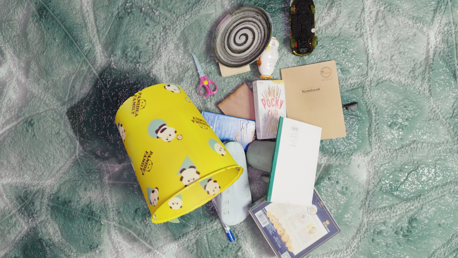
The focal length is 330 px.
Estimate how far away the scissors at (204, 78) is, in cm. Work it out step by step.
Edge pixels: (194, 54), (202, 96)
Actual span across the view ≈ 12.2 cm
Span in pixels = √((202 - 194)² + (96 - 54)²) = 43 px
Distance from the camera = focal length × actual span / span in pixels = 330 × 12.2 / 43 = 93.6 cm
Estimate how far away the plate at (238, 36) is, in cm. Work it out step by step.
Edge pixels: (242, 6), (241, 66)
Actual span across the view ≈ 16.0 cm
Span in pixels = √((242 - 241)² + (66 - 6)²) = 60 px
Distance from the camera = focal length × actual span / span in pixels = 330 × 16.0 / 60 = 88.0 cm
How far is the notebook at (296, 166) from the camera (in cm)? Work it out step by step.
Edge pixels: (299, 121), (287, 204)
Actual span across the view ≈ 21.0 cm
Span in pixels = √((299 - 287)² + (204 - 121)²) = 84 px
Distance from the camera = focal length × actual span / span in pixels = 330 × 21.0 / 84 = 82.5 cm
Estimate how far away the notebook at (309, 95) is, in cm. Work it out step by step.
Edge pixels: (309, 64), (321, 139)
Actual span across the view ≈ 20.7 cm
Span in pixels = √((321 - 309)² + (139 - 64)²) = 76 px
Distance from the camera = focal length × actual span / span in pixels = 330 × 20.7 / 76 = 89.9 cm
